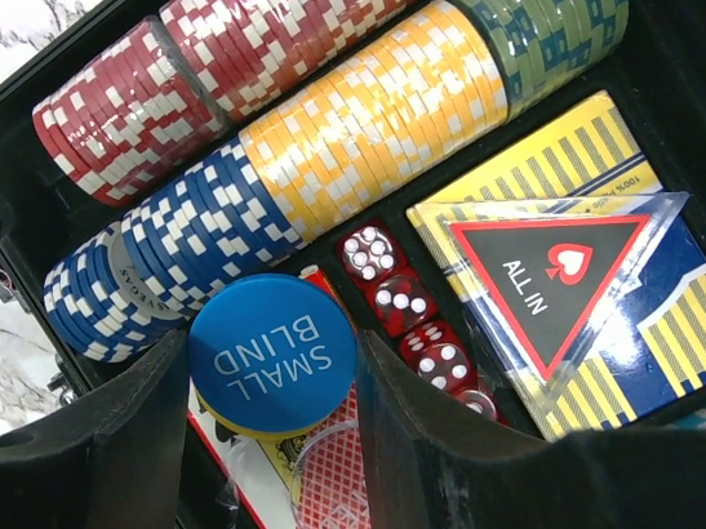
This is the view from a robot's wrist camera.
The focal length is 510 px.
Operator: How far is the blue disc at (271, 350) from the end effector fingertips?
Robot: 5 millimeters.
